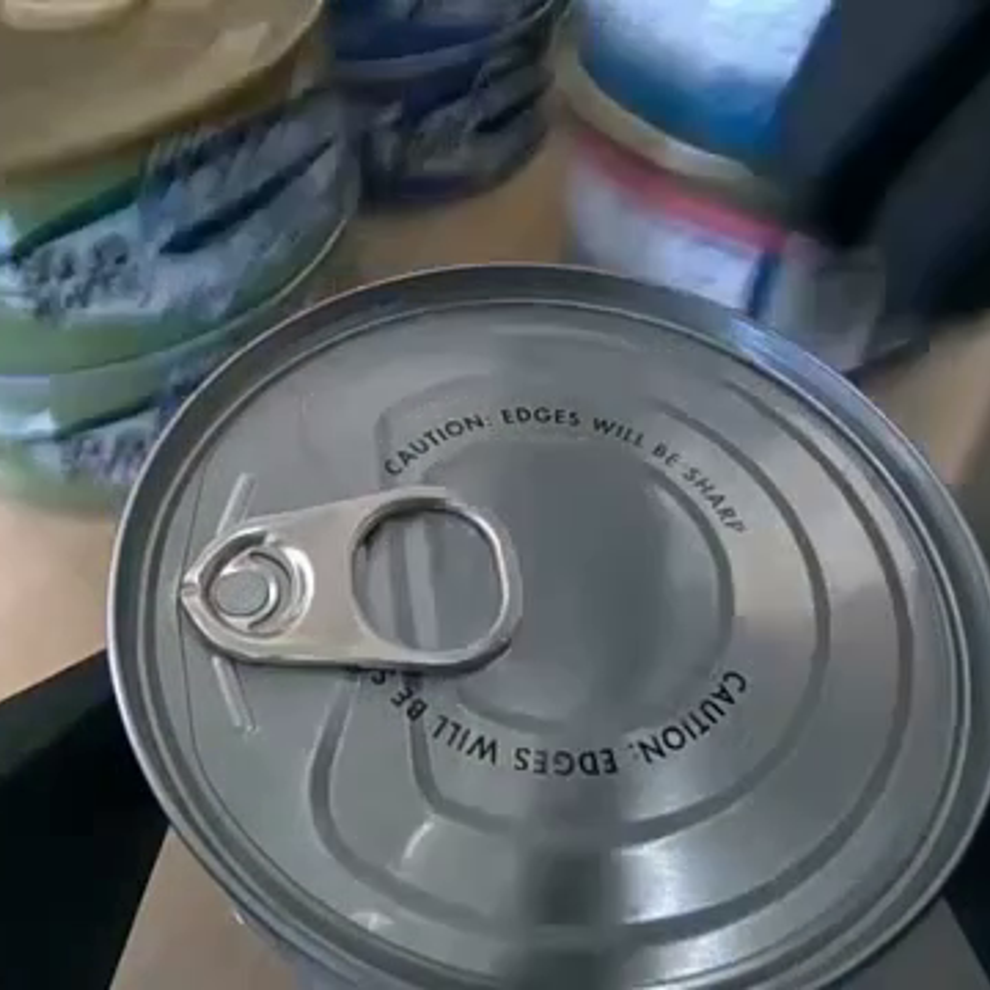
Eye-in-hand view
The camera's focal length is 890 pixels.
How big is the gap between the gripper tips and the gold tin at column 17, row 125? About 3.6 in
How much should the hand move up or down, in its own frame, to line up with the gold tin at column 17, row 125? 2.4 in up
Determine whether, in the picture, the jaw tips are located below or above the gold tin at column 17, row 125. Below
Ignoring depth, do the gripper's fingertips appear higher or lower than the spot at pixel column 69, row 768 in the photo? Higher
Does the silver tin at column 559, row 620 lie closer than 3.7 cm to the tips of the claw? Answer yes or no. Yes
